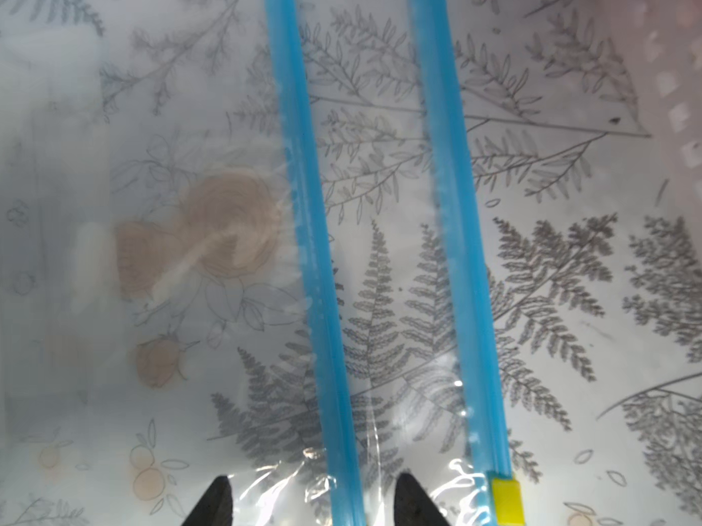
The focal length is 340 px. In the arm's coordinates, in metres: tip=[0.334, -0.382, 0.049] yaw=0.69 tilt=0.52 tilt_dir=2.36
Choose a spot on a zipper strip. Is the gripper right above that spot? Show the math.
Zipper strip: pixel (349, 522)
Going straight down, the gripper lands at: (314, 447)
Offset right in the picture: about 0.012 m
Offset up in the picture: about -0.026 m
Picture right, in the arm's axes = (cos(yaw), sin(yaw)) = (cos(0.69), sin(0.69)) = (0.771, 0.637)
Picture up, in the arm's axes = (-sin(yaw), cos(yaw)) = (-0.637, 0.771)
Move = offset right * picture right + offset up * picture up = 0.012 * (0.771, 0.637) + (-0.026) * (-0.637, 0.771) = (0.026, -0.012) m
Goal = tip + move = (0.334, -0.382) + (0.026, -0.012) = (0.360, -0.394) m
Distance to move = sqrt(0.026^2 + (-0.012)^2) = 0.029 m
Lined up (within 0.02 m)? 0.029 >= 0.02, so no
